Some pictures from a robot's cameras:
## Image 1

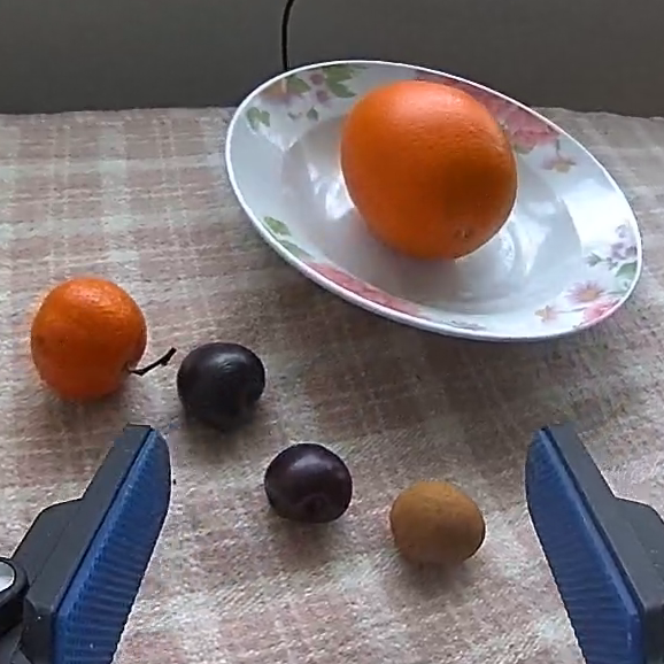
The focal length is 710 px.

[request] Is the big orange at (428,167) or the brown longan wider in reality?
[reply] big orange
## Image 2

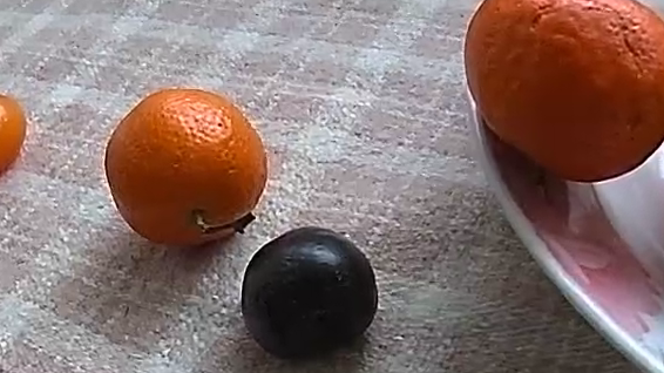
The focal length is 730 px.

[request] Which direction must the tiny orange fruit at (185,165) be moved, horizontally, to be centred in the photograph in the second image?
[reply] right
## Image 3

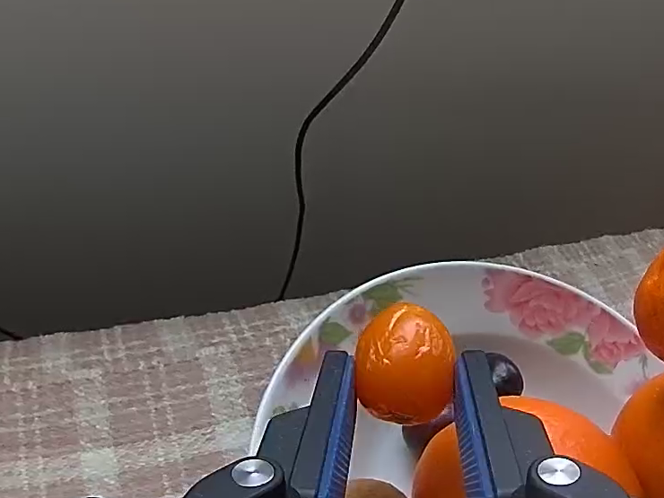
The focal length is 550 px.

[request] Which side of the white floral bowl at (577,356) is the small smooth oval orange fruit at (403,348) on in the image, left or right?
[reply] left
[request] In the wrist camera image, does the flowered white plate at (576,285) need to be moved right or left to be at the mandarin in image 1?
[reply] left
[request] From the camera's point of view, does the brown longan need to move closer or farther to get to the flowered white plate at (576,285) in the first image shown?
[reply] farther
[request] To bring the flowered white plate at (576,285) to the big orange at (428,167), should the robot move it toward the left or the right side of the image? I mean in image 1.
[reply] left
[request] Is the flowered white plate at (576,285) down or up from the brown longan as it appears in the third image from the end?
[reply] up
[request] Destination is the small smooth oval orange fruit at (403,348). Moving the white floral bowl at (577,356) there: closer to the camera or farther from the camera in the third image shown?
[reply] closer
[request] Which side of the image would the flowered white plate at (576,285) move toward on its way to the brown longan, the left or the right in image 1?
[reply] left
